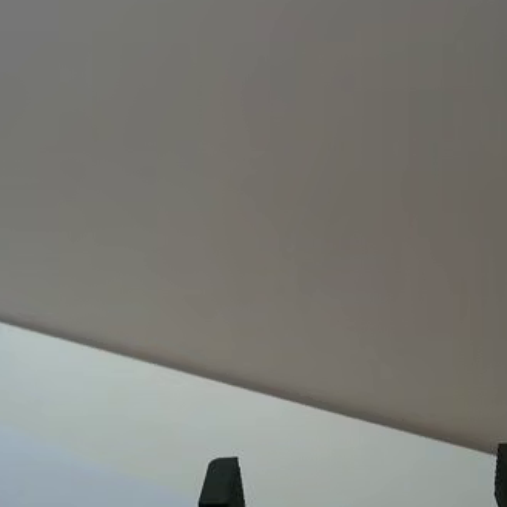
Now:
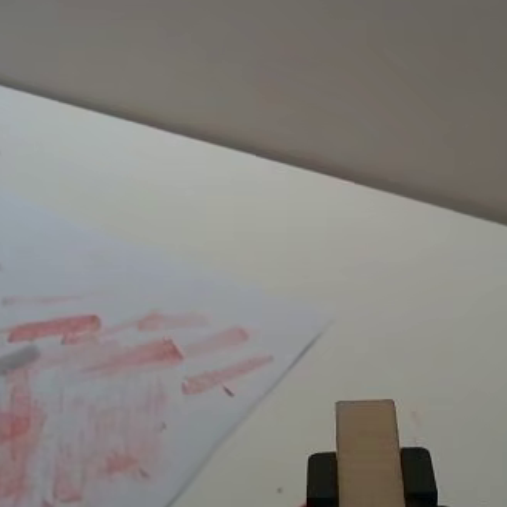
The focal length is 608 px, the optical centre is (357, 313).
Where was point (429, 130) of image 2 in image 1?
[354, 361]
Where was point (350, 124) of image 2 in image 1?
[291, 356]
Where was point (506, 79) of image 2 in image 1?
[411, 327]
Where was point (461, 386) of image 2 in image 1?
out of view
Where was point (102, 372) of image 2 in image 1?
out of view
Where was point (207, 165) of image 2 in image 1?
[170, 392]
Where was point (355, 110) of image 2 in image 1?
[294, 345]
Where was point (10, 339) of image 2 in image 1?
out of view
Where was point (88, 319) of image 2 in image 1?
out of view
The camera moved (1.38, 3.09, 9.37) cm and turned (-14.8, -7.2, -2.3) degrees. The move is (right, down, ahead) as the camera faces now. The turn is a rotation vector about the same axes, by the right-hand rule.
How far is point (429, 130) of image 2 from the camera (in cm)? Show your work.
Match in image 1: (354, 361)
Lens distortion: small
Corrected for the turn = (354, 361) rotated by (14.8, 7.2, 2.3) degrees = (433, 204)
Disparity in y = 204 - 130 = 74 px
Pixels from centre = 204 - 313 = -109 px
Depth = (focal length * move down - pixels from centre * move ahead) / disparity = (608 * 3.09 - (-109) * 9.37) / 74 = (1878.72 - (-1021.33)) / 74 = 2900.05 / 74 = 39.2 cm
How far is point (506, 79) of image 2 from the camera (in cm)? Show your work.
Match in image 1: (411, 327)
Lens distortion: small
Corrected for the turn = (411, 327) rotated by (14.8, 7.2, 2.3) degrees = (495, 170)
Disparity in y = 170 - 79 = 91 px
Pixels from centre = 170 - 313 = -143 px
Depth = (focal length * move down - pixels from centre * move ahead) / disparity = (608 * 3.09 - (-143) * 9.37) / 91 = (1878.72 - (-1339.91)) / 91 = 3218.63 / 91 = 35.4 cm
